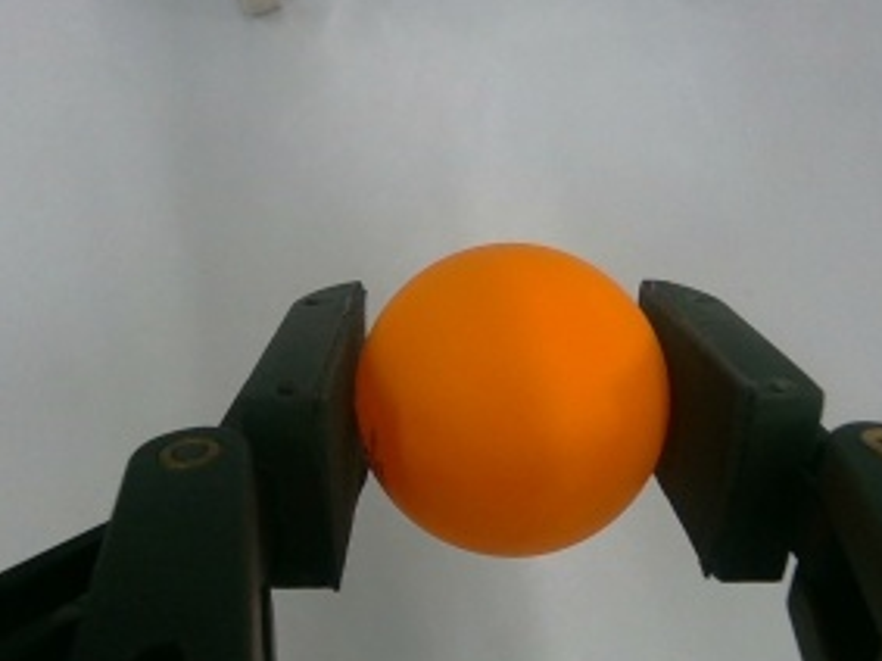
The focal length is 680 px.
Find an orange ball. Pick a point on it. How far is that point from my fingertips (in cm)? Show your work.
Where the fingertips would meet: pixel (507, 391), depth ≈ 11.2 cm
Orange ball: pixel (512, 394), depth ≈ 7.7 cm
Forward = object depth - fingertip depth = 7.7 - 11.2 = -3.5 cm
Right of the fingertips ≈ -0.2 cm
Down from the fingertips ≈ -0.2 cm
Straight-line distance = √(forward² + right² + down²) = √((-3.5)² + (-0.2)² + (-0.2)²) = 3.5 cm
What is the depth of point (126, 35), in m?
0.195
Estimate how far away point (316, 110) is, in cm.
19.5
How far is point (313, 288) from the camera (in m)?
0.193
